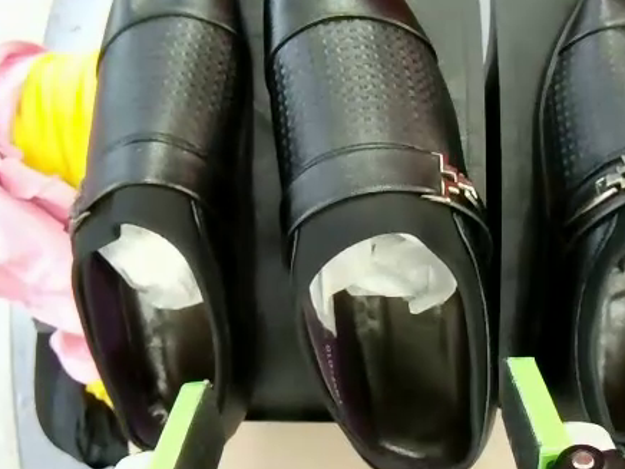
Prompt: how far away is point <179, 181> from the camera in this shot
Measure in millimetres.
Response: 197 millimetres.

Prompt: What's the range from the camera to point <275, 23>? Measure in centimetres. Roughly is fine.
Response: 24 centimetres.

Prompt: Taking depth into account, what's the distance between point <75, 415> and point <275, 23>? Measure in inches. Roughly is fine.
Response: 32 inches.

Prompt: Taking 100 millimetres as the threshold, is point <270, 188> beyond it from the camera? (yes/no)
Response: Yes.

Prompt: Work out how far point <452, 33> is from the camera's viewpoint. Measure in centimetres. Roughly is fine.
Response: 26 centimetres.

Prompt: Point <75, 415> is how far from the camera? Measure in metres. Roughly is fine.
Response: 0.80 metres.

